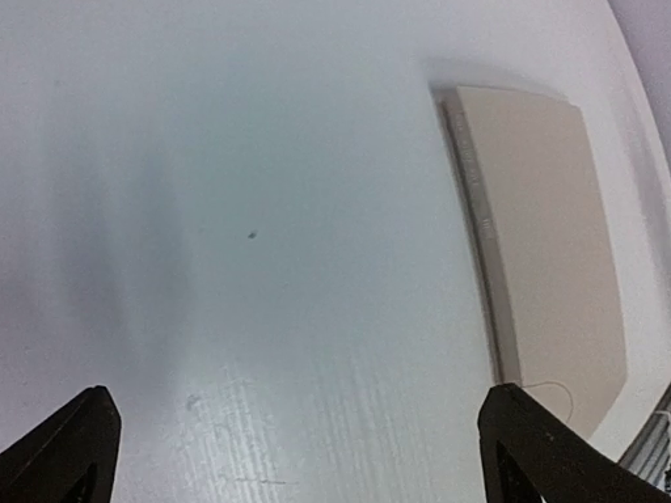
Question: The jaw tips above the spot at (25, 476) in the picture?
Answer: Yes.

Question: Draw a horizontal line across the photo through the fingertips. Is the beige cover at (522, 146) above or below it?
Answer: In the photo, the beige cover at (522, 146) is above the fingertips.

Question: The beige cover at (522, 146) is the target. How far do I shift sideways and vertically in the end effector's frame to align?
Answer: Move 19.3 cm right and 2.8 cm down.

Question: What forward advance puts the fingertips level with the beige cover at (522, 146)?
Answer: About 27.3 cm, forward only.

